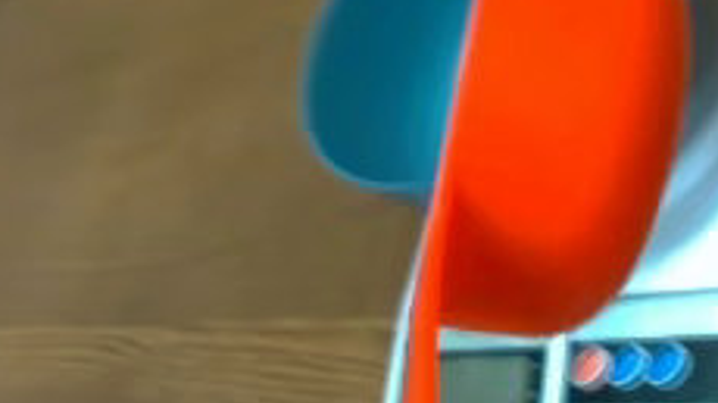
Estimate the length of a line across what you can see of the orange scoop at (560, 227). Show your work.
True size: about 2.6 cm
Endpoints: (430, 202), (642, 244)
Size in the image = sqrt((642 - 430)^2 + (244 - 202)^2) = 216 px
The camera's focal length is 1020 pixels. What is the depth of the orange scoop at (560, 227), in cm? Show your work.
Distance = focal length * true size / size in the image = 1020 * 2.6 / 216 = 12.3 cm
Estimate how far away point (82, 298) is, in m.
0.618
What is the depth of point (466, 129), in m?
0.115
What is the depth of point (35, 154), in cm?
77.2
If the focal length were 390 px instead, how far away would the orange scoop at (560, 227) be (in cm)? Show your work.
Distance = focal length * true size / size in the image = 390 * 2.6 / 216 = 4.7 cm
